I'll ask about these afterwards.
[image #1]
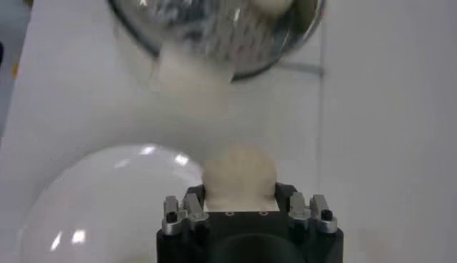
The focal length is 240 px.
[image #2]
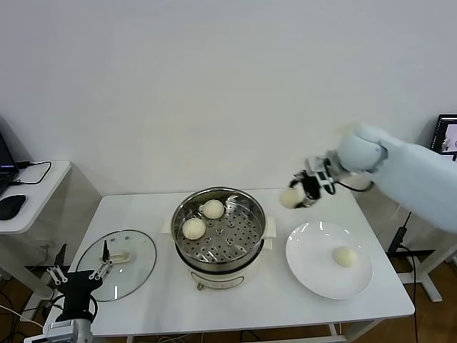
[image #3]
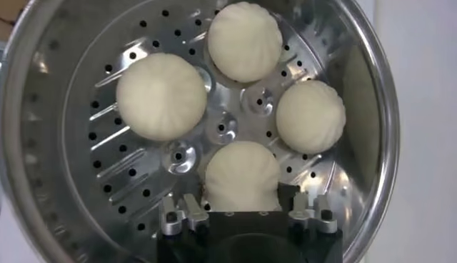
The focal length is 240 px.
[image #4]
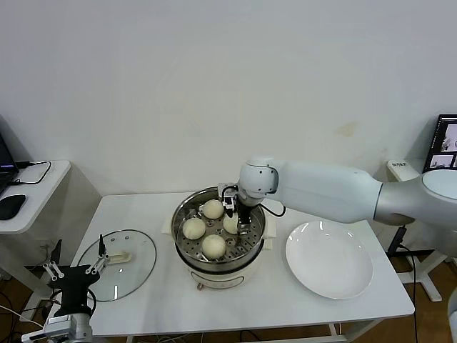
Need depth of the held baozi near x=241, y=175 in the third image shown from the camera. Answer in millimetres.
Its depth is about 228 millimeters.

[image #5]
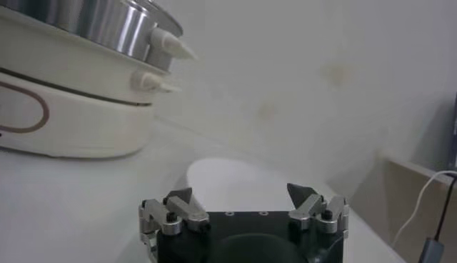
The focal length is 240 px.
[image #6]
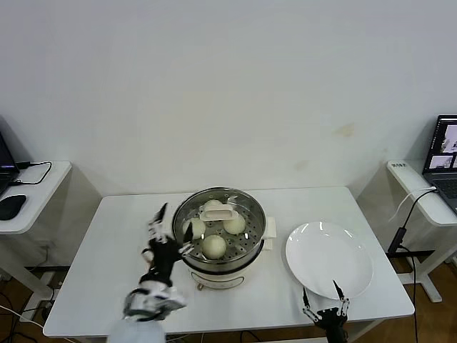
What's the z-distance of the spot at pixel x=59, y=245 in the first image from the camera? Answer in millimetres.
Depth: 351 millimeters.

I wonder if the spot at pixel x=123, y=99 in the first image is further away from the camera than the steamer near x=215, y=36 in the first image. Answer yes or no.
yes

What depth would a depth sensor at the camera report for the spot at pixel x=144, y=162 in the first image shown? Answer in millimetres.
Somewhere near 403 millimeters.

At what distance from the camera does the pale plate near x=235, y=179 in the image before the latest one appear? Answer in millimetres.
442 millimeters, roughly.

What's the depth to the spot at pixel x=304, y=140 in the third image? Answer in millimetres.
Its depth is about 223 millimeters.

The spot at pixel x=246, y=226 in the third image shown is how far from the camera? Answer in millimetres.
The camera is 152 millimeters from the spot at pixel x=246, y=226 in the third image shown.

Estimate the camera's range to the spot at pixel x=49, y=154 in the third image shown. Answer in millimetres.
About 184 millimeters from the camera.

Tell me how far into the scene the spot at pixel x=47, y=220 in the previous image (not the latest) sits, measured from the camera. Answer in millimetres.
Estimated at 201 millimeters.

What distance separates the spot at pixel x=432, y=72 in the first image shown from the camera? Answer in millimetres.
Estimated at 389 millimeters.

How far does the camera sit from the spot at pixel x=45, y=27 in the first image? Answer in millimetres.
Somewhere near 380 millimeters.

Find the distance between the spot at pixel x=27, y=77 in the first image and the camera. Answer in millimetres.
Estimated at 364 millimeters.

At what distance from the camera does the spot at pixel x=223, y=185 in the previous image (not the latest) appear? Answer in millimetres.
I'd estimate 400 millimeters.

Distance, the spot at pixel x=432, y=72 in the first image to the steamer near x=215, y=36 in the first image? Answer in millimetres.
Roughly 367 millimeters.

